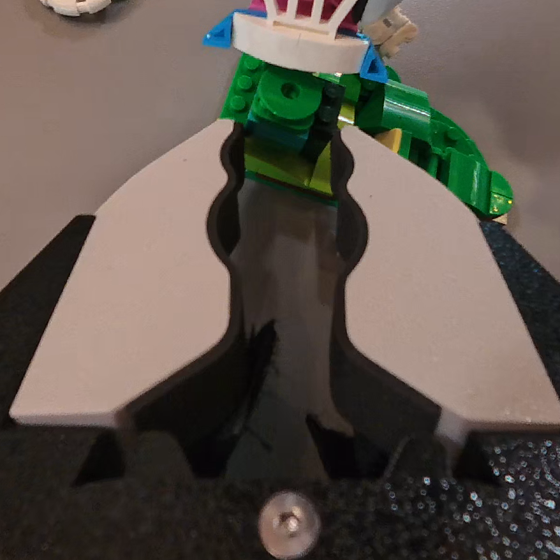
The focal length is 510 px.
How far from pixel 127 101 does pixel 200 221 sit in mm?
81

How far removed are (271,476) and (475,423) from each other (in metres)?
0.087

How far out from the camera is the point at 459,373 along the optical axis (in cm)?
7.2

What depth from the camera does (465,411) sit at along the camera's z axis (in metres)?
0.068

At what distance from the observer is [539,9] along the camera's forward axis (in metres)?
0.202

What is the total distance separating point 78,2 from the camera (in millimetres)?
150

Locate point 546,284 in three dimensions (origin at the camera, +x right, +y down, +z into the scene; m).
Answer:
(0.042, 0.000, 0.083)

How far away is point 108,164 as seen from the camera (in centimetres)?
14.8

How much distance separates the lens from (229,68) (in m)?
0.162

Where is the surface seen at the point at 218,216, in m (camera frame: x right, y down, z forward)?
(-0.012, -0.013, 0.097)

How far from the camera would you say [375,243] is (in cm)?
8.9

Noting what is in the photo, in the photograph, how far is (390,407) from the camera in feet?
0.243

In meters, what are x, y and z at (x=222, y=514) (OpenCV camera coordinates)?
(-0.006, 0.022, 0.057)

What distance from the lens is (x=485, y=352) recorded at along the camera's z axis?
0.074m
